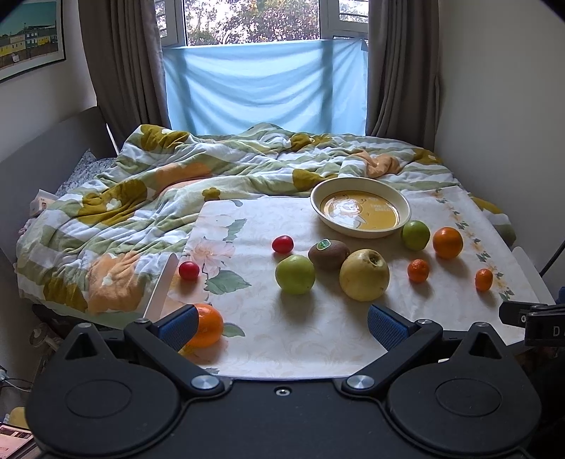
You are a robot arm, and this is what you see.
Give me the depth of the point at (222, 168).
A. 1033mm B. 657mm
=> A
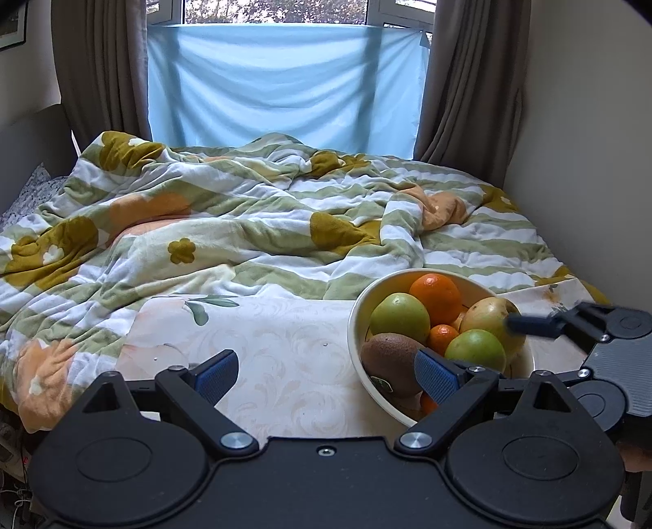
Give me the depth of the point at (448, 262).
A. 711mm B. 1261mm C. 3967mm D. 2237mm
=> A
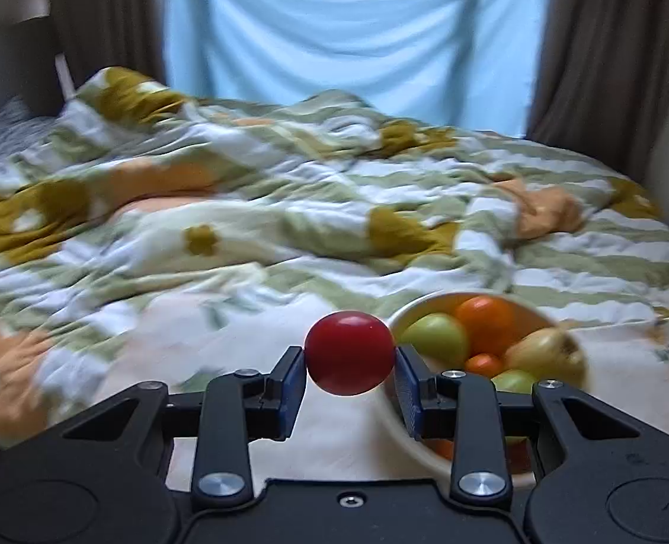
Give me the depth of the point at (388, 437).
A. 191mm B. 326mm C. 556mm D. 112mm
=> B
